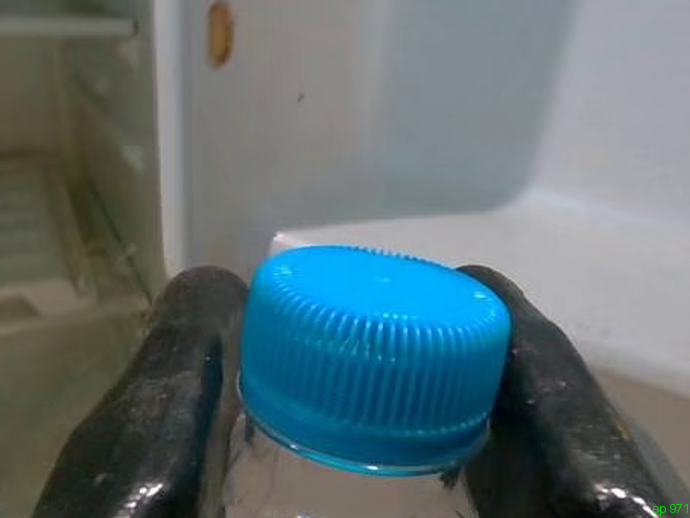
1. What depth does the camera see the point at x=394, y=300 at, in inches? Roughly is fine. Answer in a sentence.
The picture puts the point at x=394, y=300 at a depth of 3 in.
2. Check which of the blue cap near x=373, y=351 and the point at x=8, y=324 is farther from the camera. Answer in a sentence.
When the blue cap near x=373, y=351 and the point at x=8, y=324 are compared by camera distance, the farther is the point at x=8, y=324.
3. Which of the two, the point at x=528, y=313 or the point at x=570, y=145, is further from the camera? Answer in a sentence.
From the camera's viewpoint, the farther of the point at x=528, y=313 and the point at x=570, y=145 is the point at x=570, y=145.
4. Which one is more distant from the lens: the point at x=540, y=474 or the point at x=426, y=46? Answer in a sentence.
Comparing the point at x=426, y=46 and the point at x=540, y=474, the more distant object is the point at x=426, y=46.
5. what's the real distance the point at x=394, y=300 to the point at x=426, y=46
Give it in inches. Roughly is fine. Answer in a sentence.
The direct distance between the point at x=394, y=300 and the point at x=426, y=46 works out to 5 in.
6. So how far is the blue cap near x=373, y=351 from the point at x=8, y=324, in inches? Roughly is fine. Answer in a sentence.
The estimated distance from the point at x=8, y=324 to the blue cap near x=373, y=351 is 15 in.
